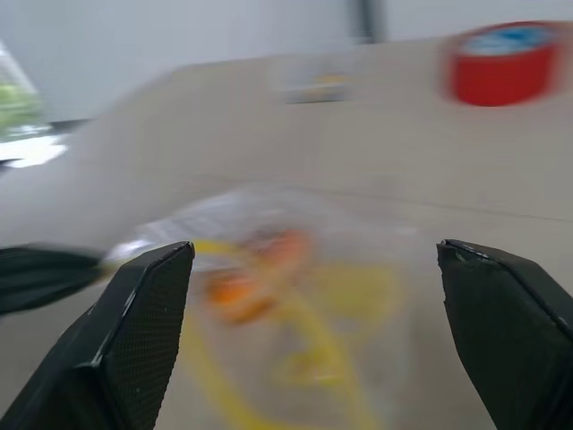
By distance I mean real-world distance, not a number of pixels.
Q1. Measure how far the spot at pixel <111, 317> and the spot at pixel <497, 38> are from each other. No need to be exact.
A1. 42 cm.

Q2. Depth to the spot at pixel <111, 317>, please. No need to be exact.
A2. 6 cm.

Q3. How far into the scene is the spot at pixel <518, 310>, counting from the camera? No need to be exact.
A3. 6 cm.

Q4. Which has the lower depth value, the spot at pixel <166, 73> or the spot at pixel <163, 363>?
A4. The spot at pixel <163, 363>.

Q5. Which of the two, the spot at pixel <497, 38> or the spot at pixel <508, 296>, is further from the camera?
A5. The spot at pixel <497, 38>.

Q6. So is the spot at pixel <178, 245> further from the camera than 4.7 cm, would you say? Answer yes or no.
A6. Yes.

